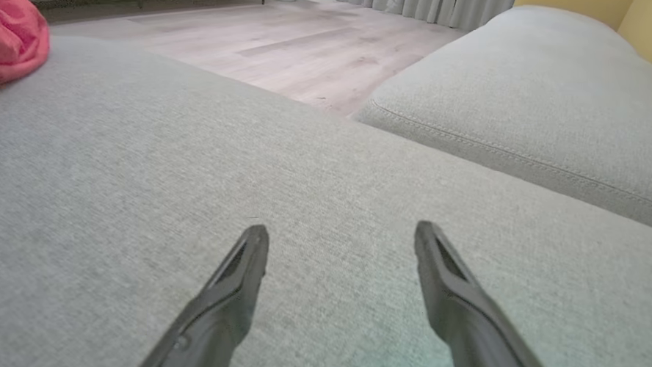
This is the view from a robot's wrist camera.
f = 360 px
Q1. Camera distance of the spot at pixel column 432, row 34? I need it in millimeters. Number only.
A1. 2878

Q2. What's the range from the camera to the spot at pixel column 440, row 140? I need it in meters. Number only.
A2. 0.433

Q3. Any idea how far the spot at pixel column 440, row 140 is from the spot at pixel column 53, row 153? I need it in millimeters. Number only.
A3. 370

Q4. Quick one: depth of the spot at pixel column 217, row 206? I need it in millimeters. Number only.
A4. 175

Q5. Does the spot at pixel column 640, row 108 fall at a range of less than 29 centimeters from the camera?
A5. no

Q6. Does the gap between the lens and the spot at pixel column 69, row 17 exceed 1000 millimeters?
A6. yes

